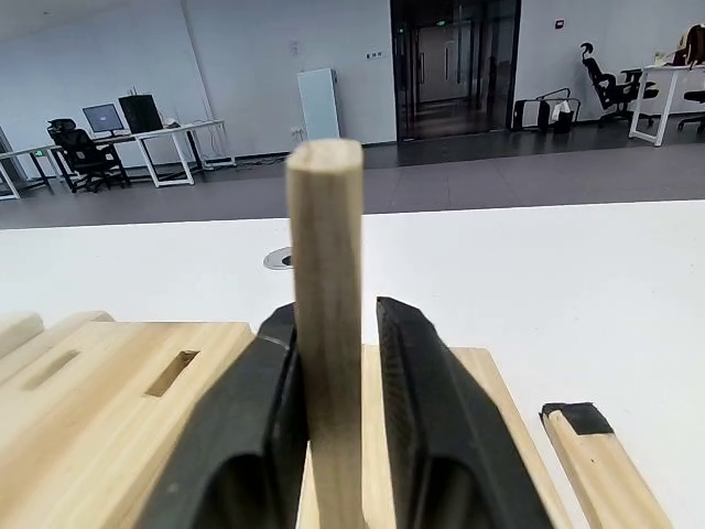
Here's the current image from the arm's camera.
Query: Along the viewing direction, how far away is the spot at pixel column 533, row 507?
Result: About 1.8 inches.
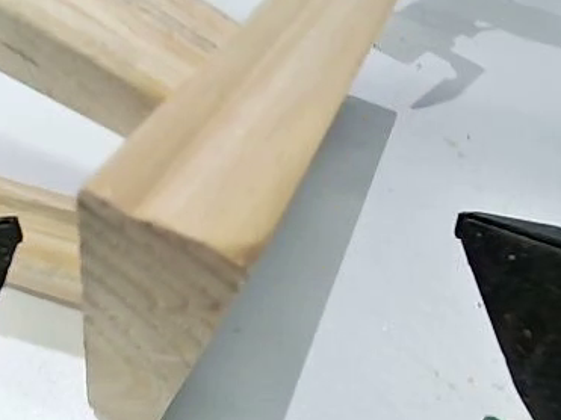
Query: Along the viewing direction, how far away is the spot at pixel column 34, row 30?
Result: About 3.2 inches.
